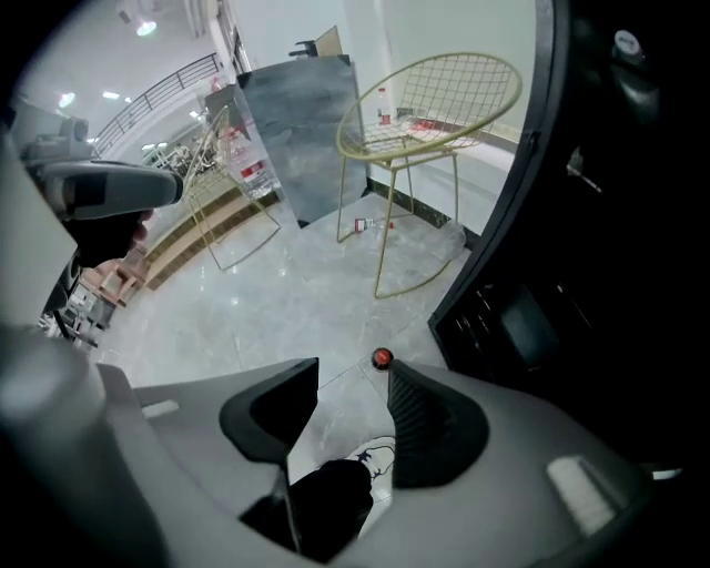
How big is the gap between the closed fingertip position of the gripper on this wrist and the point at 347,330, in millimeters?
486

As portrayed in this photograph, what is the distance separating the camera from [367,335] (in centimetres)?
55.5

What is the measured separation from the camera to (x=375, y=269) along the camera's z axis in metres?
0.70

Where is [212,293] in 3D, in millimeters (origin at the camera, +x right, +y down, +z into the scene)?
(-793, 77, 787)

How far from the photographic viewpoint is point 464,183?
513mm

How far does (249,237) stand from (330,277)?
70.7 cm

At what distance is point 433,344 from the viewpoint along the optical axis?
0.50m

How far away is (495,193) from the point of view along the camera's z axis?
0.42 meters

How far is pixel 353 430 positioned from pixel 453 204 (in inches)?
35.42

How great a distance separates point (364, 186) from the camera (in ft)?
3.21

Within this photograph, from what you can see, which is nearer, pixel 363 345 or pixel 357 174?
pixel 363 345

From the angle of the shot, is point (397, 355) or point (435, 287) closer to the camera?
point (397, 355)

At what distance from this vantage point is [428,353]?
48.8 centimetres

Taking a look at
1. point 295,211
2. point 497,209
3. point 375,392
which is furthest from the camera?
point 295,211

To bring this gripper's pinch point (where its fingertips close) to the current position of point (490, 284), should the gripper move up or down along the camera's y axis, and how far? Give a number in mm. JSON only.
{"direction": "up", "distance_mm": 43}

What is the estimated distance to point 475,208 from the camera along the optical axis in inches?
20.93

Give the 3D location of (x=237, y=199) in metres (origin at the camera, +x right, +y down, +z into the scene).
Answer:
(-0.986, -0.695, 1.198)

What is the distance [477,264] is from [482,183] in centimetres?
44.3

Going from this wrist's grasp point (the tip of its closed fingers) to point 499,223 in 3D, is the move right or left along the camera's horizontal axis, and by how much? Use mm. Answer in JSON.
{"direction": "right", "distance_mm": 199}

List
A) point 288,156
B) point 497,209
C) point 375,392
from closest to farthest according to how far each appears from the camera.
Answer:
point 497,209 < point 375,392 < point 288,156

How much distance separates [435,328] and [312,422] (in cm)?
47.9

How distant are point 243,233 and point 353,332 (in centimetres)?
103.6

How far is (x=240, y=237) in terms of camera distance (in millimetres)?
1017

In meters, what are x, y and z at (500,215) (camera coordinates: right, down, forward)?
(0.189, -0.082, 0.165)

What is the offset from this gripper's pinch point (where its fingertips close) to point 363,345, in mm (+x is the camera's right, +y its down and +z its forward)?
(42, 167, 431)

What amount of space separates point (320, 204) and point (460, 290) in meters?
0.84

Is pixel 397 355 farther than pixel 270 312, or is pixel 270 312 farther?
pixel 270 312
